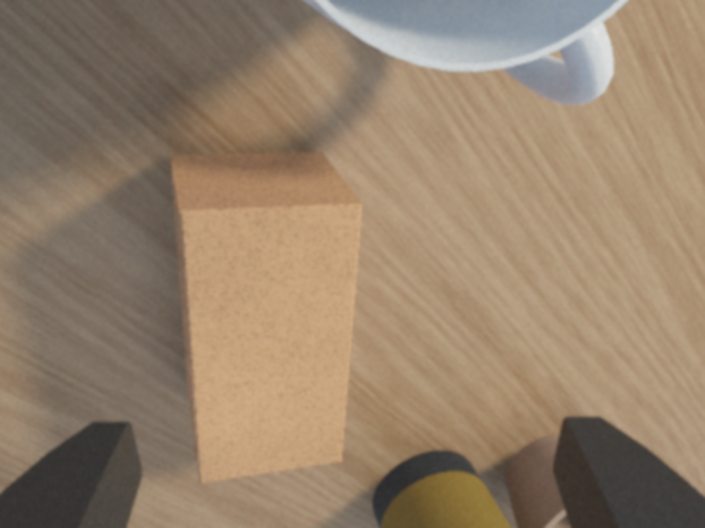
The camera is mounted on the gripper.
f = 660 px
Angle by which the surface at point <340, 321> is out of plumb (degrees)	89°
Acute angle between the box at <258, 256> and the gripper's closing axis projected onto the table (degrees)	86°
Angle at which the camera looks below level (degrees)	59°
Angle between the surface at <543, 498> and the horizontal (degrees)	78°
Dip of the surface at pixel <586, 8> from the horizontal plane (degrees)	90°
